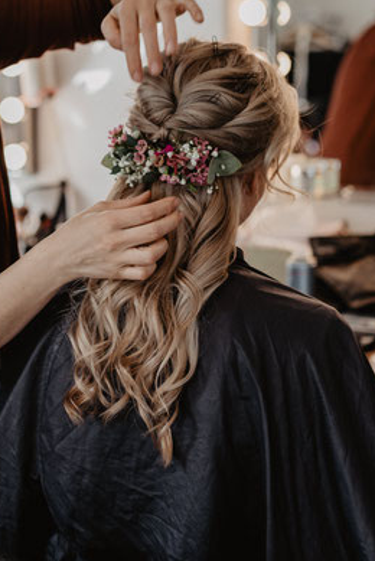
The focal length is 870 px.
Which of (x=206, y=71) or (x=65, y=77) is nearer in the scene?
(x=206, y=71)

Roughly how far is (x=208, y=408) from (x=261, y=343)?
9 cm

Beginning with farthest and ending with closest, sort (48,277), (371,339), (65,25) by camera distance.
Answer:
(371,339), (65,25), (48,277)

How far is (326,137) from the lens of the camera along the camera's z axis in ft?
7.31

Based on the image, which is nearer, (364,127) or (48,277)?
(48,277)

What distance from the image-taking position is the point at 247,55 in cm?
104

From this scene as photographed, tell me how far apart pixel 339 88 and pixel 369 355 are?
807mm

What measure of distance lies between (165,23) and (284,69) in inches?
47.8

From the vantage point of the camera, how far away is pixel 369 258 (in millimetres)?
1802

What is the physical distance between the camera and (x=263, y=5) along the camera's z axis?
2.19m

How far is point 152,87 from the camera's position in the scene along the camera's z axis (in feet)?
3.36

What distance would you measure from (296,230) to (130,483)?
121cm

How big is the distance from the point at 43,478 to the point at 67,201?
161 cm

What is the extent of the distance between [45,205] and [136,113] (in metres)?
1.55

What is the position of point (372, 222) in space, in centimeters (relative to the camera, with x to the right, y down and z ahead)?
(46, -15, 222)

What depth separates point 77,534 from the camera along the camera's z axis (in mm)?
1031

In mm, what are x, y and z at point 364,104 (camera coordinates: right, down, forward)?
(434, -434, 2162)

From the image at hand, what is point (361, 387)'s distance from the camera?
0.97 metres

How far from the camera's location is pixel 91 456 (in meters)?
1.00

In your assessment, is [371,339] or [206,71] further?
[371,339]

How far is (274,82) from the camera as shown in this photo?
1.04 metres

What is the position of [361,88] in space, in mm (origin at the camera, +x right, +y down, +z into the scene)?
(425, -471, 2148)

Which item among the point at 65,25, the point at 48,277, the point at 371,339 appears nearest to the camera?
the point at 48,277
